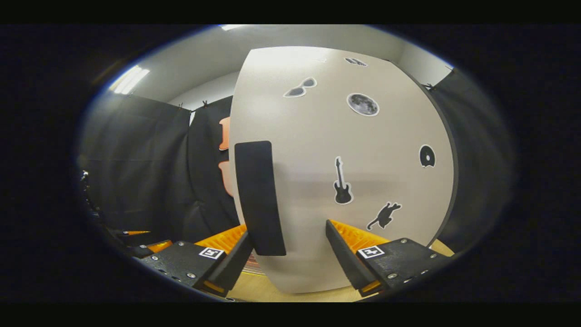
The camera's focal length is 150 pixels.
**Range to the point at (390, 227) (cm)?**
13.0

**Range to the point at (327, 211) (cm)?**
14.0

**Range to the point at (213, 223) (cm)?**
69.9

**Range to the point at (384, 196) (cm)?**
13.4

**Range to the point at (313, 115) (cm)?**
14.4

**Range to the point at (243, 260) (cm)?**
8.4

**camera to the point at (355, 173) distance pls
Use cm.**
13.8

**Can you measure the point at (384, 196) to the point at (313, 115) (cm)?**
12.7

